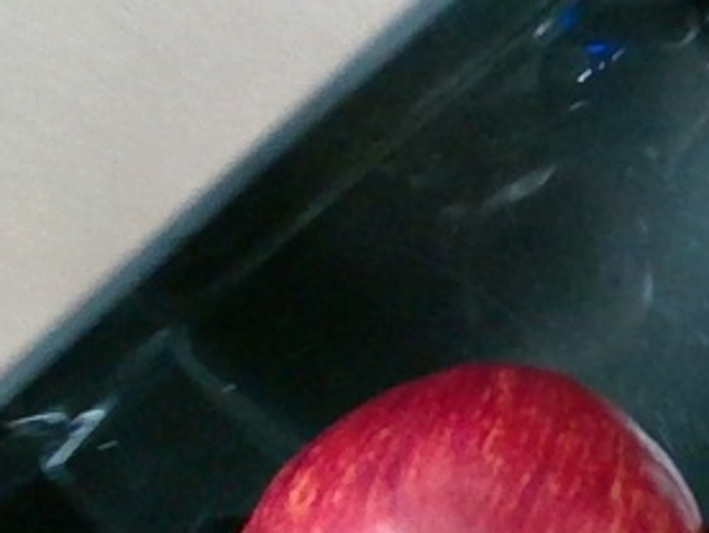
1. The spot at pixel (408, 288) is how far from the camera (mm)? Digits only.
260
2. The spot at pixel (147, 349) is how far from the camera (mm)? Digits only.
280
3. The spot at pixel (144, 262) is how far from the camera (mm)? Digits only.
179
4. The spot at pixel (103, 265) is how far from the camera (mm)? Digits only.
281
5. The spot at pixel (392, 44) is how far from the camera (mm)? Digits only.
152
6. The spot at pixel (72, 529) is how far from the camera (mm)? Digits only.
294
